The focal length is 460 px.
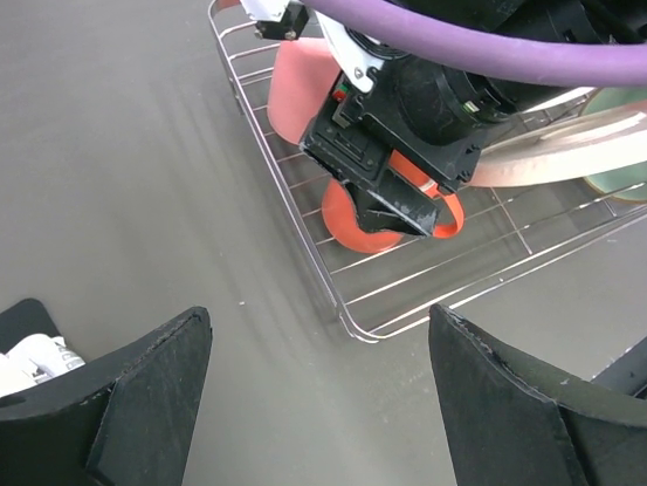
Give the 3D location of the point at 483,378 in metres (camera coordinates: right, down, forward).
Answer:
(0.035, 0.029, 0.098)

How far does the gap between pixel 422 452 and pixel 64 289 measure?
1.102ft

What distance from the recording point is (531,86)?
0.638 ft

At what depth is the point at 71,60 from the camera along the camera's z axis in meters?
0.468

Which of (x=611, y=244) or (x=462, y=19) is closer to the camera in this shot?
(x=462, y=19)

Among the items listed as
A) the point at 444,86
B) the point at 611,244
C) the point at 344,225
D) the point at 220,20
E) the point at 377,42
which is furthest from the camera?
the point at 220,20

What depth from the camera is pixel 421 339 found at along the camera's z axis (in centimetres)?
41.4

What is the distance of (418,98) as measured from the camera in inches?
9.38

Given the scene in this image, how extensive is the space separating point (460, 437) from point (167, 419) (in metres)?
0.073

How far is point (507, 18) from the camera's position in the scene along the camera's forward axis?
170mm

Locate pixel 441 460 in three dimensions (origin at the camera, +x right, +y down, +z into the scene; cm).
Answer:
(10.0, 18.3, 37.9)

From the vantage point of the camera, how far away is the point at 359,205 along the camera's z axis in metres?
0.316

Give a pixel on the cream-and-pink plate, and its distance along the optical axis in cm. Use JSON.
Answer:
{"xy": [590, 146], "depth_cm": 28.6}

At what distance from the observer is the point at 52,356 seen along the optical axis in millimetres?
332

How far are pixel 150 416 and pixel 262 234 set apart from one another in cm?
33.7

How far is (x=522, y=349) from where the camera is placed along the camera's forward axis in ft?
1.391

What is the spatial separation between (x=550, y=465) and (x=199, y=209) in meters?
0.395

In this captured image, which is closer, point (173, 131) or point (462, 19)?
point (462, 19)
